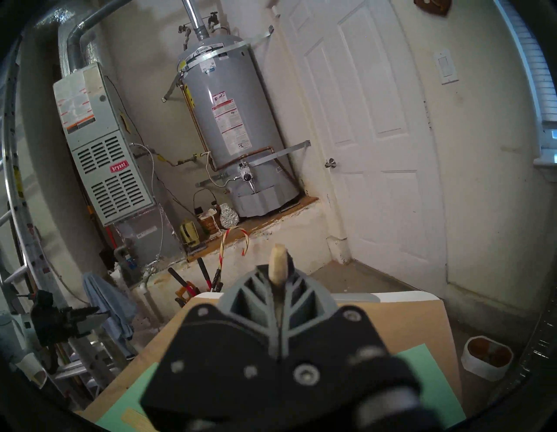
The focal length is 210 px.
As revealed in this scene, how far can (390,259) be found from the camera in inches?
53.63

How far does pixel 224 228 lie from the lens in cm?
183.1

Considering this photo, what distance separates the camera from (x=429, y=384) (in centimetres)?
21.9

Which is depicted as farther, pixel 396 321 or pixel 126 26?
pixel 126 26

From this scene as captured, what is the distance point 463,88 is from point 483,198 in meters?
0.409

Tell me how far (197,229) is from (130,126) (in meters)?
0.933

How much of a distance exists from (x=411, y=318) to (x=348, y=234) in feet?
4.649

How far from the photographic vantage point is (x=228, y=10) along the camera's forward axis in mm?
1724

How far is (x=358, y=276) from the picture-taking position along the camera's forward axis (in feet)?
5.250

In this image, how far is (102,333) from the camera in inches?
44.52

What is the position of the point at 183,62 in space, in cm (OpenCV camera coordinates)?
(-71.5, -113.5, 147.7)

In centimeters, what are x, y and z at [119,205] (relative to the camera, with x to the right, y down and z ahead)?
(-98.2, -3.2, 122.1)

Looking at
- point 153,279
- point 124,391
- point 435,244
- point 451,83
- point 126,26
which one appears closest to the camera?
point 124,391

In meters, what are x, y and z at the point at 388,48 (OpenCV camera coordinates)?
(0.476, -0.688, 0.783)

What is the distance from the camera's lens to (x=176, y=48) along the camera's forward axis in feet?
5.942

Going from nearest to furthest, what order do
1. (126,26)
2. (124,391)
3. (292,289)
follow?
(292,289), (124,391), (126,26)

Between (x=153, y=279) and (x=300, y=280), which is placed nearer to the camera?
(x=300, y=280)

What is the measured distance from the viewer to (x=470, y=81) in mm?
543

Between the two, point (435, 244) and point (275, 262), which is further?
point (435, 244)

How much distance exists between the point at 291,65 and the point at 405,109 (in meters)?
0.914

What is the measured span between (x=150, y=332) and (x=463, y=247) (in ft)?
6.117

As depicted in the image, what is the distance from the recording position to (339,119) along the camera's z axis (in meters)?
1.262

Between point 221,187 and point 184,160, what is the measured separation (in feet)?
1.387
